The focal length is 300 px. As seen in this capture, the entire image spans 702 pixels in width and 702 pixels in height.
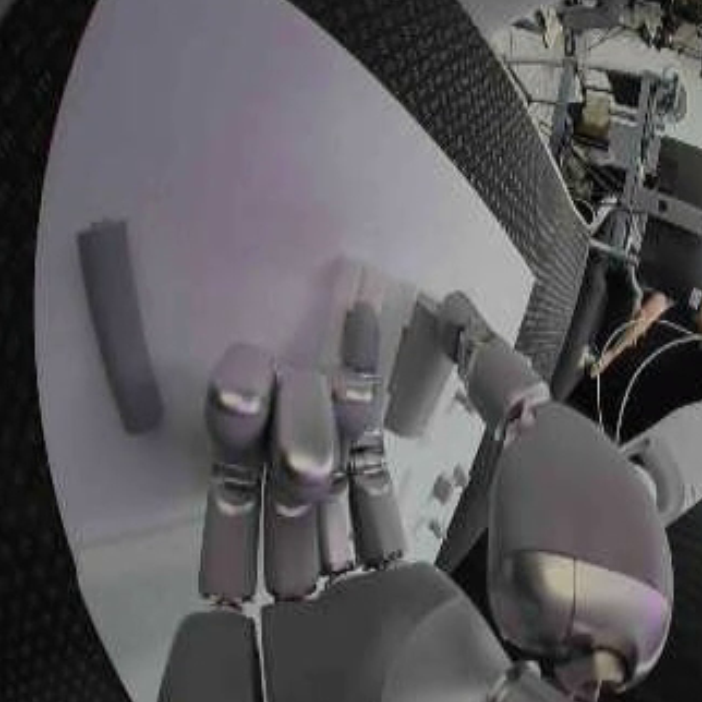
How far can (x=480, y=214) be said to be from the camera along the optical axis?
0.620 ft

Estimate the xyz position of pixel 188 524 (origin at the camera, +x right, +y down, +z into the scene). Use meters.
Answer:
(-0.076, 0.059, 0.114)

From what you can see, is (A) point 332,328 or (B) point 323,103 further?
(A) point 332,328

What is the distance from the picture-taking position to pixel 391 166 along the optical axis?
0.131 metres

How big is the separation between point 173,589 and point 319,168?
0.547ft

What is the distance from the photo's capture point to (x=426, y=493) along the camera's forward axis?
0.865ft

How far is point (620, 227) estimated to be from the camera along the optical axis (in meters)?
0.799

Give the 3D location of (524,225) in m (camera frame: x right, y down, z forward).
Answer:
(0.165, -0.104, 0.246)

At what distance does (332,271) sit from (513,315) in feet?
0.778

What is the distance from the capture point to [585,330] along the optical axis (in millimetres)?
1120

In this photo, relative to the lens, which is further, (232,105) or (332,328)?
(332,328)

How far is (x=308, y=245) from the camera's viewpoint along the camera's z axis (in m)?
0.119

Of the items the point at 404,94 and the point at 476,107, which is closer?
the point at 404,94

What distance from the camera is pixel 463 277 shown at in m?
0.196

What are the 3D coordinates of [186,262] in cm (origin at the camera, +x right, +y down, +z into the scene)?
(-5.6, -2.5, 9.2)

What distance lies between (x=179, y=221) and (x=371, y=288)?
0.296ft

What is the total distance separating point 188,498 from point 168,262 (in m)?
0.078

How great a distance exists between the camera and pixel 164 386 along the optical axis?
3.85 inches

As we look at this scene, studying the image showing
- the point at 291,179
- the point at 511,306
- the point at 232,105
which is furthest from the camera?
the point at 511,306

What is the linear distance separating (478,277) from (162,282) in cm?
20.4

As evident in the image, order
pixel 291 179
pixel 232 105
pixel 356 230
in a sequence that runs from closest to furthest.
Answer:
pixel 232 105
pixel 291 179
pixel 356 230

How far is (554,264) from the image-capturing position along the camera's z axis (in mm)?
352

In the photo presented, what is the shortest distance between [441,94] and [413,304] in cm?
9.8
